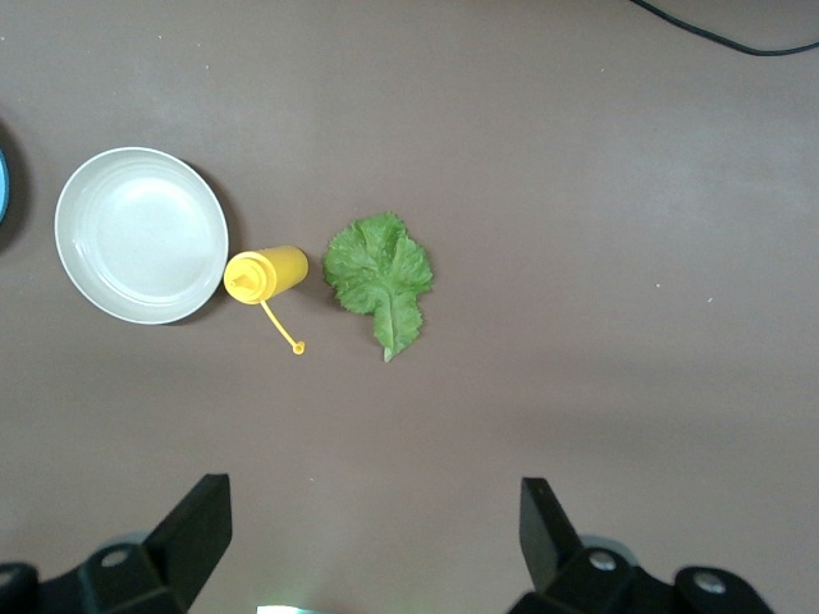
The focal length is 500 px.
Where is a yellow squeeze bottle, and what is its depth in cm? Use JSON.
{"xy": [257, 275], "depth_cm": 43.1}
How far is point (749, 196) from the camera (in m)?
0.556
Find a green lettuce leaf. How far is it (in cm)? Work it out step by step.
Location: (376, 269)
Opposite edges: (346, 229), (420, 325)
Size in the image = √((420 - 346)² + (325 - 229)²) = 121 px
Physical size ≈ 14.0 cm
Distance = focal length · physical size / size in the image = 500 · 14.0 / 121 = 57.9 cm
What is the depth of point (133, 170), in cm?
55.5
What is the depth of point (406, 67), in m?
0.539
